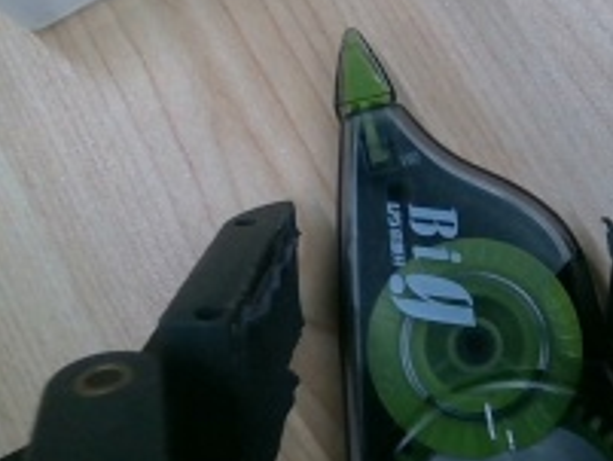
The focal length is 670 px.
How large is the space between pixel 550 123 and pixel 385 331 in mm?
51

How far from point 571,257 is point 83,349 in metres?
0.08

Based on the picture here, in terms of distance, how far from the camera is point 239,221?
0.09m

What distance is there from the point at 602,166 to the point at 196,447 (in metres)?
0.08

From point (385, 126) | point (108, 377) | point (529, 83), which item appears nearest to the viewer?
point (108, 377)

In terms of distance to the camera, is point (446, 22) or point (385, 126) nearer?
point (385, 126)

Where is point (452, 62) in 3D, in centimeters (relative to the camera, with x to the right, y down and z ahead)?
(2.6, -2.9, 11.3)

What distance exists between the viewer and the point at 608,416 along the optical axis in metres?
0.08

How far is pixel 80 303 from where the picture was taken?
116 millimetres

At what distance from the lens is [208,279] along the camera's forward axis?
0.247ft

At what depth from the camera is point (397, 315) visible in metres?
0.08

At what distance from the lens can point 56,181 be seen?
120mm

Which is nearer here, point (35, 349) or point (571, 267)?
point (571, 267)

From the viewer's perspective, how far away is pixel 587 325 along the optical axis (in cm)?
8.0

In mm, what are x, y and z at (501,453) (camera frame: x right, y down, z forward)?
(24, 27, 80)

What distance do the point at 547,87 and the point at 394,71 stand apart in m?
0.03

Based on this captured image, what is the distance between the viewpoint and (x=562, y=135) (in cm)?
10.8

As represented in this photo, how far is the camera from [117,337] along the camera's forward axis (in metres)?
0.12

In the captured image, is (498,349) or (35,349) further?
(35,349)

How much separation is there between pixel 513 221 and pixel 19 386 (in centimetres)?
8.4

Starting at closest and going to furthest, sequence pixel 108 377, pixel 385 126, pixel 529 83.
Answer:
1. pixel 108 377
2. pixel 385 126
3. pixel 529 83

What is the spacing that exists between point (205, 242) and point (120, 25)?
4.3cm

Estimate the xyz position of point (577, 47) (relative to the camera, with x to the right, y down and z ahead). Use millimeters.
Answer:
(48, -32, 110)
